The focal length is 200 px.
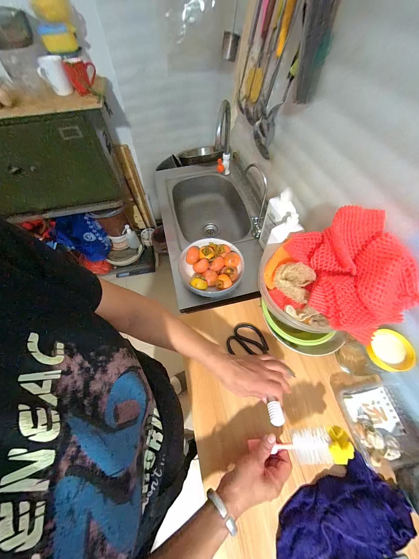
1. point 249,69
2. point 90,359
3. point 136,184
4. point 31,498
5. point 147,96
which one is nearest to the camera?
point 31,498

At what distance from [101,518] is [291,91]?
75.5 cm

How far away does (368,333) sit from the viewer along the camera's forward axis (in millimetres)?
390

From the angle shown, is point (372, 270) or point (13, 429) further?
point (372, 270)

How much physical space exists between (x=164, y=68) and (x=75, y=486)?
38.16 inches

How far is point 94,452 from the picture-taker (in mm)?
174

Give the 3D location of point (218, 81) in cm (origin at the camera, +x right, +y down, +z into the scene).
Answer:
(2.8, -68.4, 69.5)

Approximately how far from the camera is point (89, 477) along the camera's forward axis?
16.4 cm

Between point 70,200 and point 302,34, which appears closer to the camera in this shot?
point 302,34

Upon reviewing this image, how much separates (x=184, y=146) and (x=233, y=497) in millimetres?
1354

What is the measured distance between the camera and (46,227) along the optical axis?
2.991 ft

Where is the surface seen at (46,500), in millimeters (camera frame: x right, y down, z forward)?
(-117, 158, 140)

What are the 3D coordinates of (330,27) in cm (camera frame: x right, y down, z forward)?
(19.9, -41.5, 33.4)

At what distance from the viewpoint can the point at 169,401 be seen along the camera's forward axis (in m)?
0.464

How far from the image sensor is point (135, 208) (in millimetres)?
1399

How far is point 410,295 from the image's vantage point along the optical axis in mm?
354

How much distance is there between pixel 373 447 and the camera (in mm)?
400

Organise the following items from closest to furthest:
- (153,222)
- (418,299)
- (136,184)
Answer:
1. (418,299)
2. (136,184)
3. (153,222)

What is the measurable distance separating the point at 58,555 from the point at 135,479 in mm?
82

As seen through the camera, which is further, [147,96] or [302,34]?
[147,96]

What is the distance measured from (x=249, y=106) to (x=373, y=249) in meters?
0.585

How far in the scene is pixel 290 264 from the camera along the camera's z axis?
45.3 cm

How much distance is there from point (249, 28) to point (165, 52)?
0.849ft
